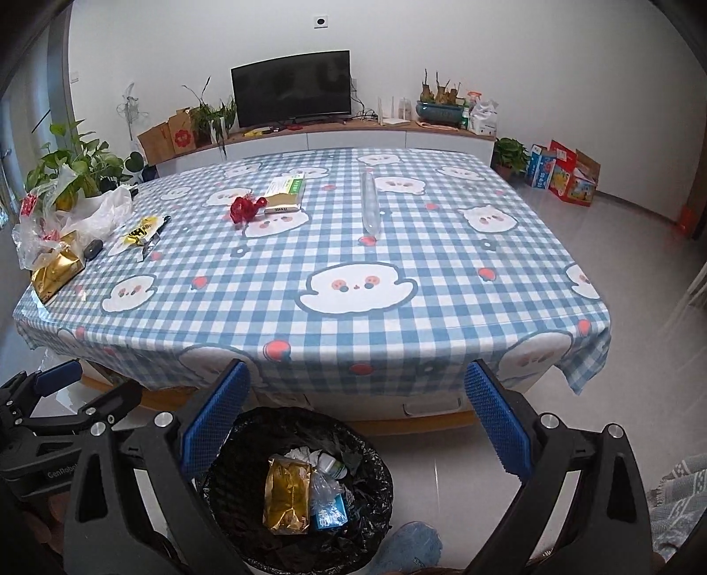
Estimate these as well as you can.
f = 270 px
depth check: point x=179, y=240 beyond point x=374, y=306? Return JSON.
Answer:
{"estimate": true}
Tell me how far into the scene point x=456, y=128 sits, measured from the camera. In m, please. Return JSON.
Answer:
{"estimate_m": 1.40}
how much further is point x=266, y=105 than point x=401, y=188 from the cam
In m, please. Return JSON.
Answer:
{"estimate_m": 0.86}
does point x=353, y=93 sit further than 0.8 meters away from the lens
Return JSON.
Answer:
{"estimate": true}
Point x=266, y=105 is how far from point x=179, y=240 in m? Return JSON.
Answer:
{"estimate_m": 1.44}
Depth estimate for point x=488, y=122, please. In m, please. Return JSON.
Answer:
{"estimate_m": 1.28}
I want to know how far point x=374, y=306 is from point x=488, y=122. In m, please. Return JSON.
Answer:
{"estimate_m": 1.61}
If you measured straight from point x=353, y=93 to point x=456, y=128 with a ruler, what would you get in m? Return JSON.
Answer:
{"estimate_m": 0.67}
